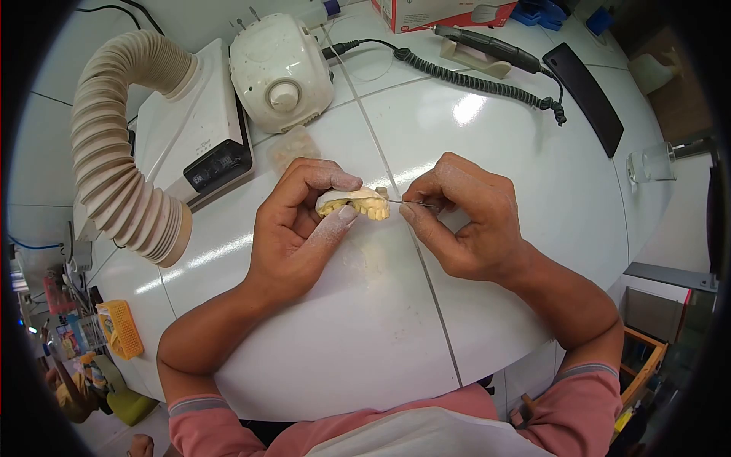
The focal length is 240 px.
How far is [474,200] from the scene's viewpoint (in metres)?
0.152

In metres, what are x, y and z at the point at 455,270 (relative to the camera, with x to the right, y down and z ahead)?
(0.071, 0.040, 0.179)

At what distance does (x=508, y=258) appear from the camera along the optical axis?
0.169 meters

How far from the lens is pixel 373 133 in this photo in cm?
24.9

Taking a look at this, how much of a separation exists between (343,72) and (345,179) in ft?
0.557

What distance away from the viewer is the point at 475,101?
0.782 feet

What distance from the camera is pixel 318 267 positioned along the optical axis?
186 mm

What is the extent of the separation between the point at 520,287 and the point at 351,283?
178mm

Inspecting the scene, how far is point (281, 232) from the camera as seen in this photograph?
7.09 inches

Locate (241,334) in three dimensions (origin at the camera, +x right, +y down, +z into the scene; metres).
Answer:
(-0.158, 0.140, 0.234)

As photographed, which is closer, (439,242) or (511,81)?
(439,242)

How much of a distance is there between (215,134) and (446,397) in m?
0.419

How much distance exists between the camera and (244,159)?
216 mm

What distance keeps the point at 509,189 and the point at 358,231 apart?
0.511 feet

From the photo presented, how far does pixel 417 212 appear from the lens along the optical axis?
0.620 ft

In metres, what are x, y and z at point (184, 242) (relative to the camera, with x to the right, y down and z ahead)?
(-0.147, 0.017, 0.144)

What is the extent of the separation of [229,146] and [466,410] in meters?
0.391

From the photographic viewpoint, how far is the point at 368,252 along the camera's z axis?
0.249 metres

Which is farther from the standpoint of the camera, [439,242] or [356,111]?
[356,111]

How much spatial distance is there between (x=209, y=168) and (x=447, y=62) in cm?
31.3
